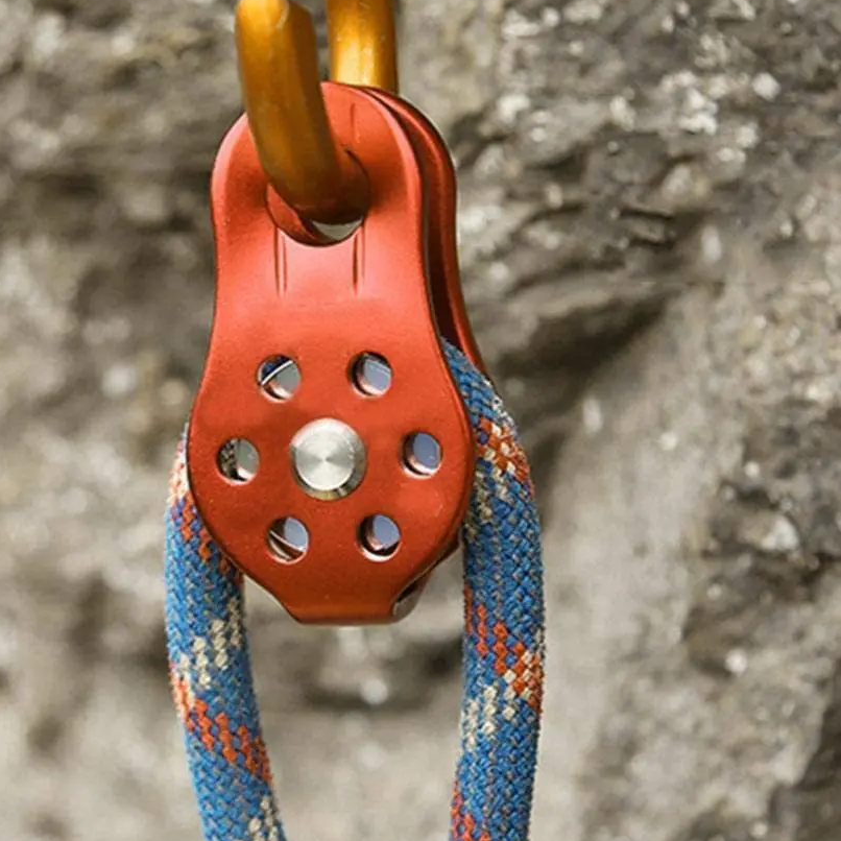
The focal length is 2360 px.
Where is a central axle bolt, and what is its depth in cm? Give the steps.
Location: (329, 459)
Opposite edges: (314, 421), (342, 498)
Apparent size = sqrt((342 - 314)**2 + (498 - 421)**2) = 82 px
Actual size ~ 1.2 cm
Depth = focal length * actual size / apparent size = 2360 * 1.2 / 82 = 34.5 cm
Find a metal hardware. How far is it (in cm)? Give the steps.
Location: (326, 355)
Opposite edges: (326, 88), (338, 619)
Apparent size = sqrt((338 - 326)**2 + (619 - 88)**2) = 531 px
Actual size ~ 7.9 cm
Depth = focal length * actual size / apparent size = 2360 * 7.9 / 531 = 35.1 cm
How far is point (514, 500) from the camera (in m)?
0.35
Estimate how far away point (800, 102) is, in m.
0.43
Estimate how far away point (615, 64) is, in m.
0.44
